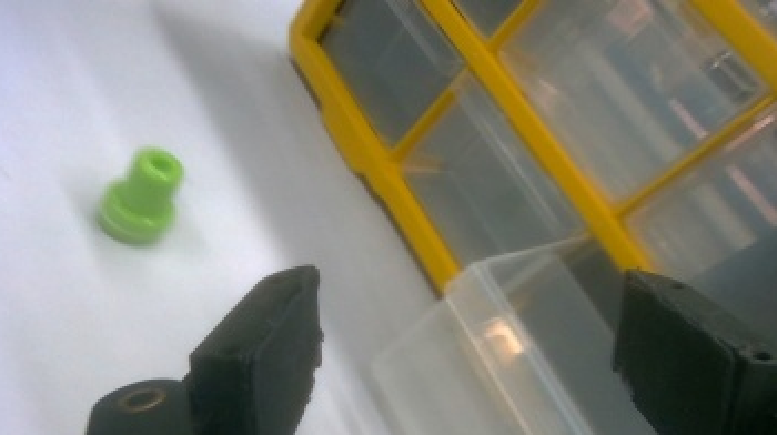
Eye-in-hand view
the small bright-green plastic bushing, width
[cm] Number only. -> 2.5
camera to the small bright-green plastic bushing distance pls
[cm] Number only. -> 18.7
